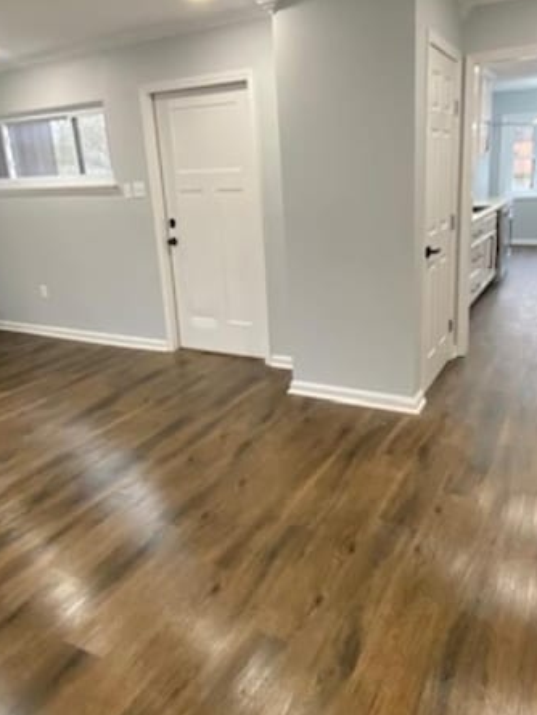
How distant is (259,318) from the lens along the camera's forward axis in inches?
174

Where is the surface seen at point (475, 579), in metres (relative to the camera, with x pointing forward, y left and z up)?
(2.12, -0.76, -0.80)

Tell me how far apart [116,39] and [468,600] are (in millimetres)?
4308

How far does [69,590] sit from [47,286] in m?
3.87

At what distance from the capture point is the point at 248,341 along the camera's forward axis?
4.54m

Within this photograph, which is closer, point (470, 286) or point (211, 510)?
point (211, 510)

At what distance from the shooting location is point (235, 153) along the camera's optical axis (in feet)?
13.4

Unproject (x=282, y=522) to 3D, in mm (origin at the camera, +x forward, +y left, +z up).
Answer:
(2519, -65, -696)

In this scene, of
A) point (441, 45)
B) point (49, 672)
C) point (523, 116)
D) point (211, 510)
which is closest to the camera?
point (49, 672)

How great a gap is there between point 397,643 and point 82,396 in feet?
9.41

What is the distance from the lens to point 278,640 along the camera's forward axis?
1936 millimetres

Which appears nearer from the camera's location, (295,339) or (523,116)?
(295,339)

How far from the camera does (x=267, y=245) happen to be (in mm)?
4071

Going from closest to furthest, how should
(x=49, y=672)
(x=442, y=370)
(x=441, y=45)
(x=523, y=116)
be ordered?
1. (x=49, y=672)
2. (x=441, y=45)
3. (x=442, y=370)
4. (x=523, y=116)

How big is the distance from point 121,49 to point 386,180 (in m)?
2.56

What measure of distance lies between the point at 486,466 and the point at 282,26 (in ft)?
8.68

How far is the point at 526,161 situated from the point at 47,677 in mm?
9297

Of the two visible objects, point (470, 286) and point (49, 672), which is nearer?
point (49, 672)

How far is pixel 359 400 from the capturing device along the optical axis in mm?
3573

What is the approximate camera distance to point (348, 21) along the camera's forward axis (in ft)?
9.59

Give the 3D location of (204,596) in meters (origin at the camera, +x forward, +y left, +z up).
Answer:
(2.15, 0.22, -0.85)

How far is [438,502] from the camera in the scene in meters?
2.58

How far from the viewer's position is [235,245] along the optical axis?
14.2ft
